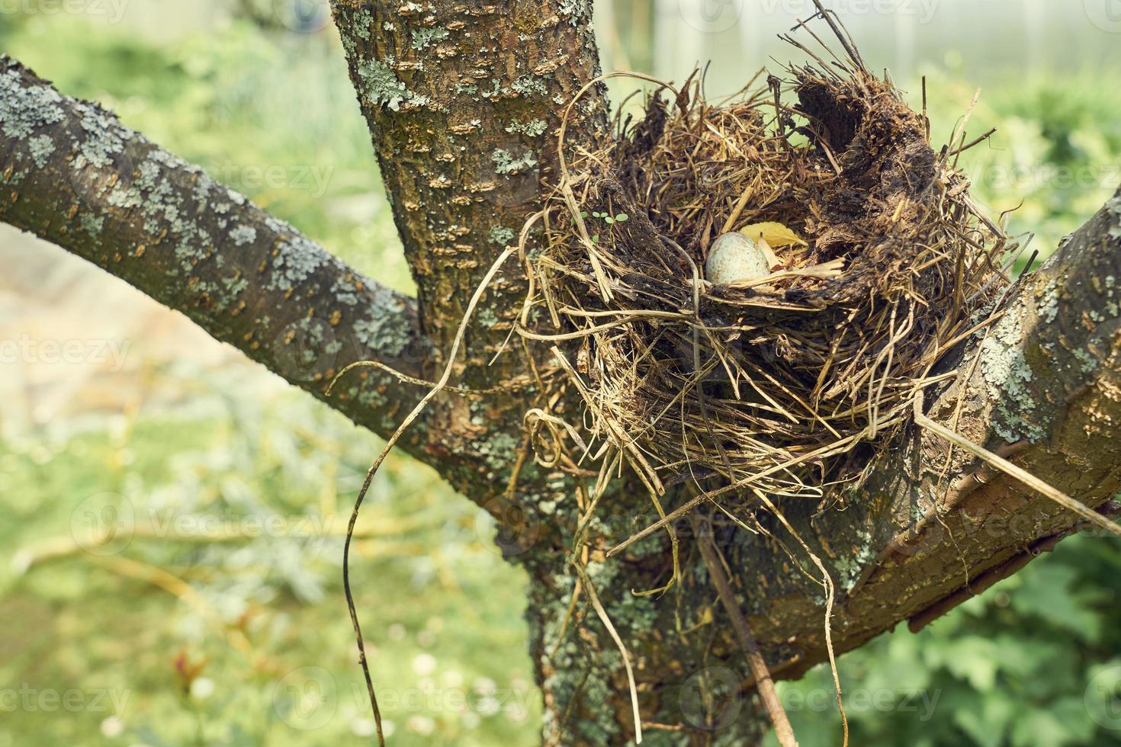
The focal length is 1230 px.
From where the picture was taken, the bird nest is about 401 millimeters away.
From where the picture was taken, the spot at pixel x=602, y=633 is about 497 millimeters away.
From where the picture was taken, the yellow leaf is about 466 millimeters away.
From where the picture was taken, the speckled egg is about 434 millimeters away.
From where the picture was taken, the spot at pixel x=420, y=359 is about 487 millimeters away.
